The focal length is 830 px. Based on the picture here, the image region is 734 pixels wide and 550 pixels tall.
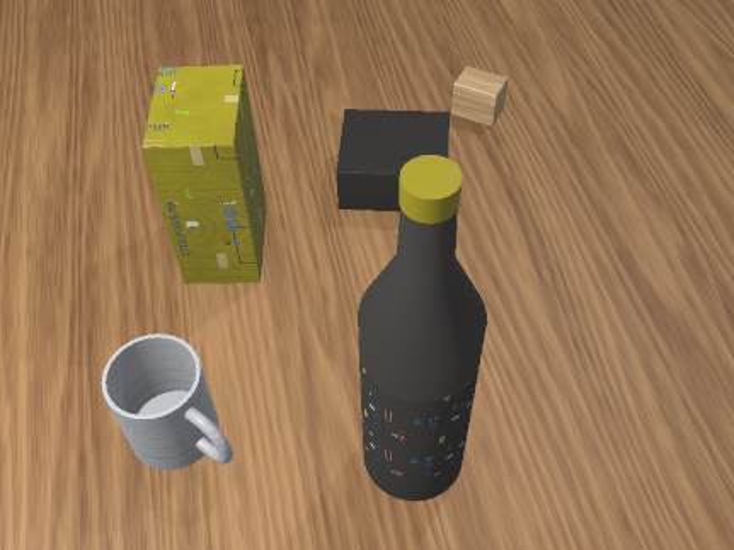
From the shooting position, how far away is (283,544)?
596 millimetres

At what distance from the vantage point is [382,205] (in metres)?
0.787

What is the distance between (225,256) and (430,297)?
310mm

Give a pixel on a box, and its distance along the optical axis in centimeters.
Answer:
(384,154), 77.0 centimeters

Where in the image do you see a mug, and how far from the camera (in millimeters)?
(155, 389), 661 millimeters

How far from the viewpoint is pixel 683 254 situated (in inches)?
29.76

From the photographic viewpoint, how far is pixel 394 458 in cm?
56.7

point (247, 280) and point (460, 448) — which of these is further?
point (247, 280)

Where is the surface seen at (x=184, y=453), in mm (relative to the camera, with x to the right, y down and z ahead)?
(-138, 135, 619)

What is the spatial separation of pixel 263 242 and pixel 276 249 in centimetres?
1.4

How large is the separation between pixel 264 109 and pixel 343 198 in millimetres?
171

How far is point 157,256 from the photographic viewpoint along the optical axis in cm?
76.5

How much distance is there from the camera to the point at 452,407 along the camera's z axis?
513 mm

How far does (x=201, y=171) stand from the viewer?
632 millimetres

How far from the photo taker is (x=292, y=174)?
0.827 m

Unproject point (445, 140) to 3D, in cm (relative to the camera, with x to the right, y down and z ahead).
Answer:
(7.2, -12.5, 77.9)

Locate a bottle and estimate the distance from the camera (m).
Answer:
(421, 343), 0.460 m

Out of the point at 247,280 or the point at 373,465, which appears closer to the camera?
the point at 373,465

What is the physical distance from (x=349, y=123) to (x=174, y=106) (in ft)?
0.677
